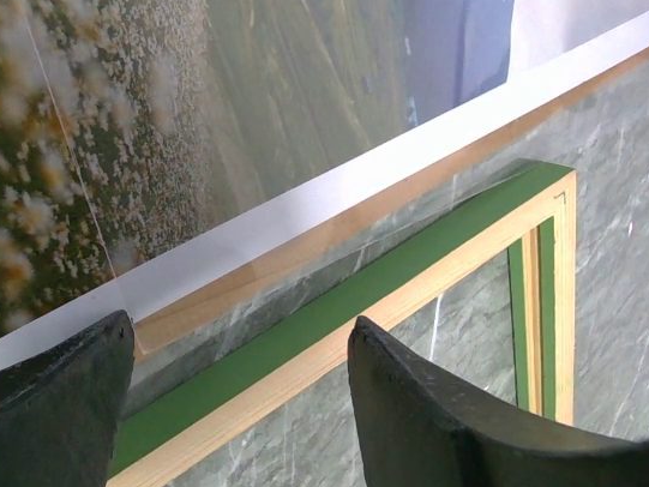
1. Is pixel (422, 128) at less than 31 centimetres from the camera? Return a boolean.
True
